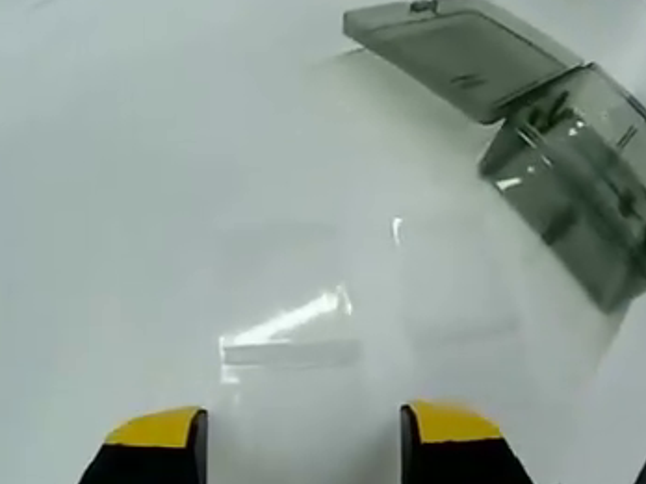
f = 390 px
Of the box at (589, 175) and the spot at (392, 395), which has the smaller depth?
the spot at (392, 395)
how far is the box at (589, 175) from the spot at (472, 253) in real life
0.131 metres
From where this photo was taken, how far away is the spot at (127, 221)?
0.156 metres
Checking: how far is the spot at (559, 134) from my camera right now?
0.235 metres
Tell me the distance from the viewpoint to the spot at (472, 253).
0.174 metres
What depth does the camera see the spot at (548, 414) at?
0.139 metres
